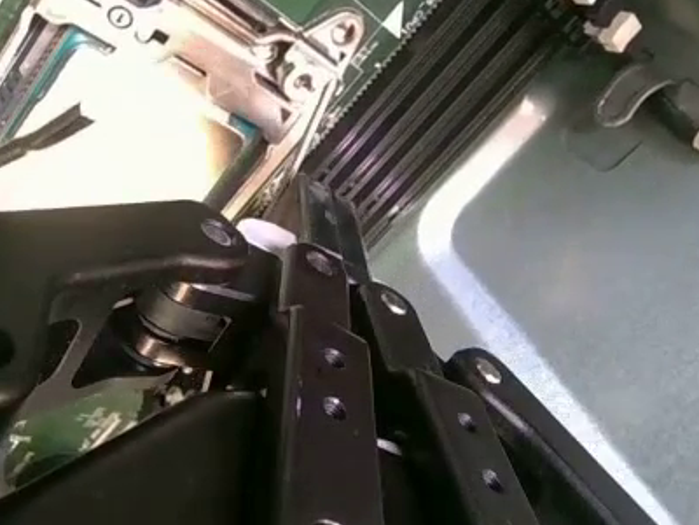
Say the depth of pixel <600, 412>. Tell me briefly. Roughly 0.163 m.
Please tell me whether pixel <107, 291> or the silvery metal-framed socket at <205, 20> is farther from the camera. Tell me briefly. The more distant is the silvery metal-framed socket at <205, 20>.
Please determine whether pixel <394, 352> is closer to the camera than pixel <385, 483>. nope
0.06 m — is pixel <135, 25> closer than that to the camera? nope
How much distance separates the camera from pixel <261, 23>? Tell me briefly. 0.133 m.
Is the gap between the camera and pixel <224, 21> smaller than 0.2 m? yep
